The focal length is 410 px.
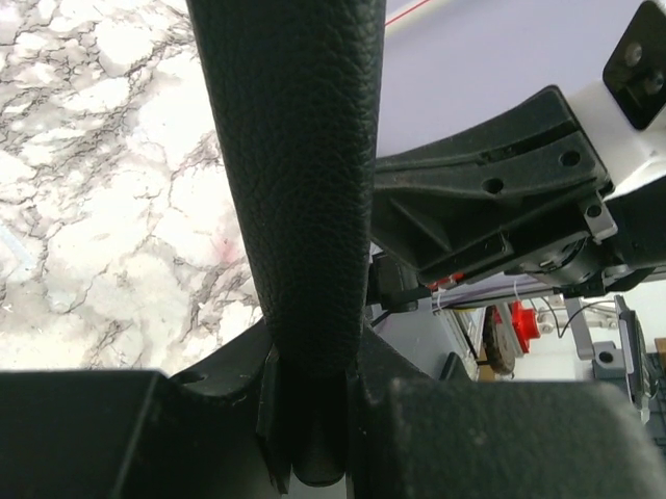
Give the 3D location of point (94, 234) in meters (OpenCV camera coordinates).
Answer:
(-0.208, -0.017, 0.347)

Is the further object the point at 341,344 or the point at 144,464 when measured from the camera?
the point at 341,344

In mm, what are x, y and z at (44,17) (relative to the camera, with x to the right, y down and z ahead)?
(-253, -206, 351)

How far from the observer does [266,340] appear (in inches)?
3.84

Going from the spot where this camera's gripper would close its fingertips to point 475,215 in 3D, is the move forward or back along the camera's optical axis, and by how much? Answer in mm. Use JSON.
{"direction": "forward", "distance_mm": 52}

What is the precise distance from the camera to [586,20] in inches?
22.92

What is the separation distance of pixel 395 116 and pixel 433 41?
14.3 cm

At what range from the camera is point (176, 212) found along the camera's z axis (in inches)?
16.60

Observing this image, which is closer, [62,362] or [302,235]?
[302,235]

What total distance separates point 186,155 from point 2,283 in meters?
0.218

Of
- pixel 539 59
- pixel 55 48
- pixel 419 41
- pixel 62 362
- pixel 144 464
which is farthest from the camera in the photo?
pixel 419 41

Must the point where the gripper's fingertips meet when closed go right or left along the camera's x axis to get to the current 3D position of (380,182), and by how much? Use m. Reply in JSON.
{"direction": "right", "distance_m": 0.026}

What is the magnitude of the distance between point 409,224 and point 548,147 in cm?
7.1

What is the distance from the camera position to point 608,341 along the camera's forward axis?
2.606ft

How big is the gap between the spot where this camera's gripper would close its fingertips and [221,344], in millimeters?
317

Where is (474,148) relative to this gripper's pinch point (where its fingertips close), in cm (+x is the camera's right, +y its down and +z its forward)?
(7.0, -6.8, 3.9)

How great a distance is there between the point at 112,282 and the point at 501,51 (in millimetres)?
644

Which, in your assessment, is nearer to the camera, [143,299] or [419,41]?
[143,299]

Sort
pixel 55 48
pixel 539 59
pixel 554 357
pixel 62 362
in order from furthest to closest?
pixel 554 357, pixel 539 59, pixel 55 48, pixel 62 362

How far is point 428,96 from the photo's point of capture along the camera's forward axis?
723 mm

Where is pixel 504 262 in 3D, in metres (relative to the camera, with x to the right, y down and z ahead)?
(0.086, 0.004, 0.207)

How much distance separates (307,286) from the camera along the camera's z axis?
72 mm

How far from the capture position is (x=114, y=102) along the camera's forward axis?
38.8 cm

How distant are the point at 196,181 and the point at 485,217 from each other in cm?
34.6

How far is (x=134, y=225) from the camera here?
14.99 inches

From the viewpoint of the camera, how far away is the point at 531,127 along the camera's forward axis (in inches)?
7.25

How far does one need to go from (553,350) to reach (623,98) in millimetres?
3081
